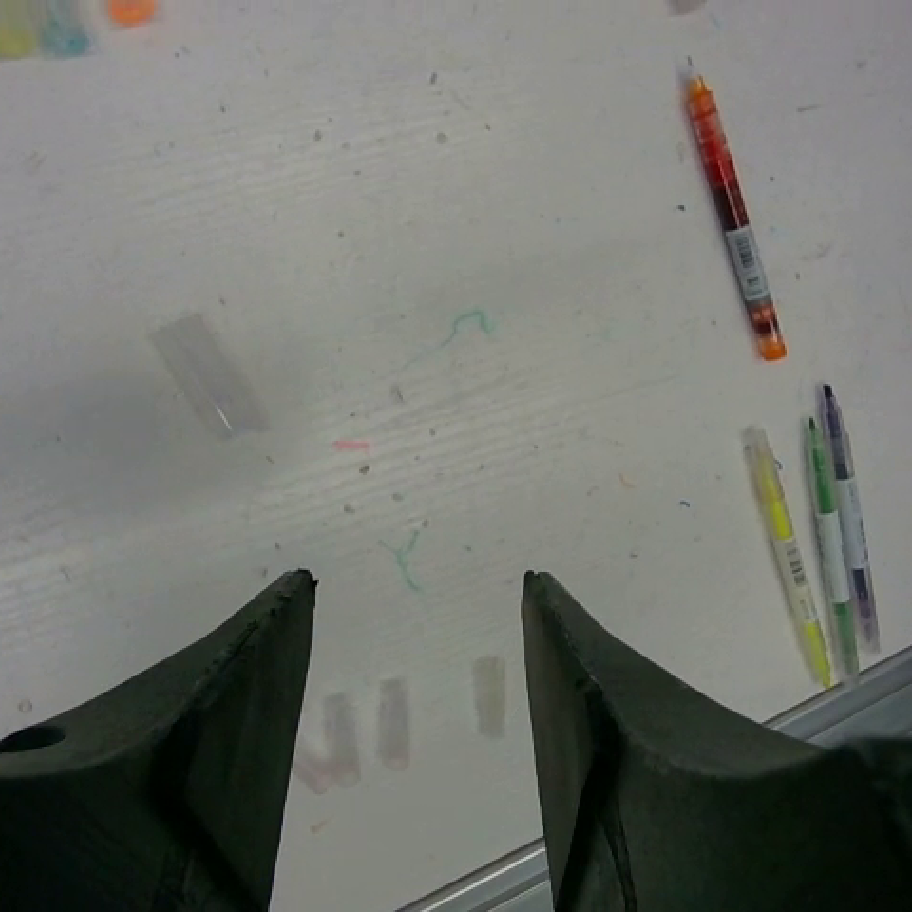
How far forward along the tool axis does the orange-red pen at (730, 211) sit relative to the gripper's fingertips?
18.3 centimeters.
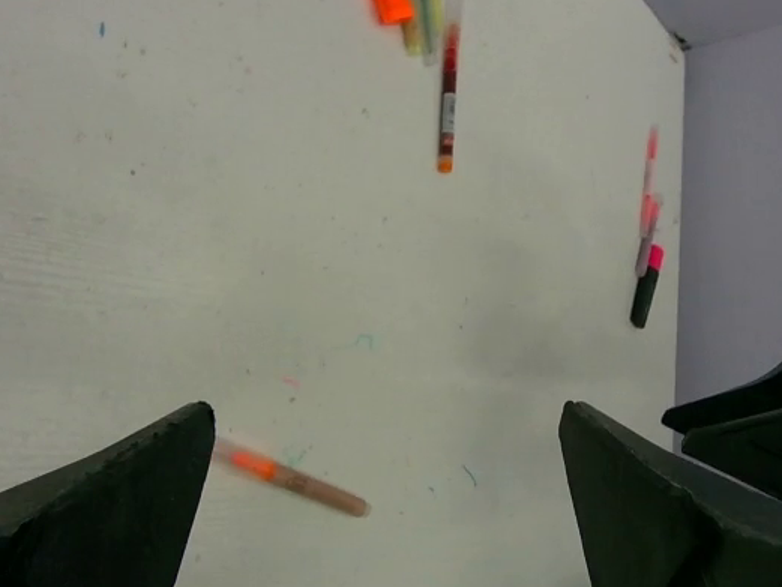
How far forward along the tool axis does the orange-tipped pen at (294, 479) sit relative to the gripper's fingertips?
7.1 centimeters.
